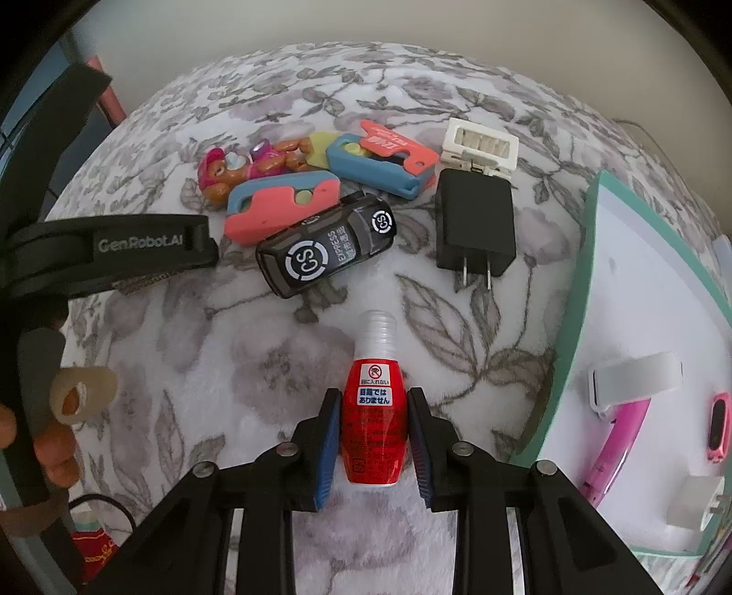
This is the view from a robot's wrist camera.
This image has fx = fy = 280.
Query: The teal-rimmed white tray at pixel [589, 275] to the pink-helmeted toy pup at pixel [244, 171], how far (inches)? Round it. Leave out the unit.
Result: 8
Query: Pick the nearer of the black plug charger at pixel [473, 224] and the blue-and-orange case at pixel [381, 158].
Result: black plug charger
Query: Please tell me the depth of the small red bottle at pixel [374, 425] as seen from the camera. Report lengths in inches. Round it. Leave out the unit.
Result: 4
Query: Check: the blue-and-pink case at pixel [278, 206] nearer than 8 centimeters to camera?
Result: No.
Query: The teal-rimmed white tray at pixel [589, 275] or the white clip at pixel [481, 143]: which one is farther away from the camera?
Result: white clip
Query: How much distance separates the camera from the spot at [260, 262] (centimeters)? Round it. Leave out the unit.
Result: 13
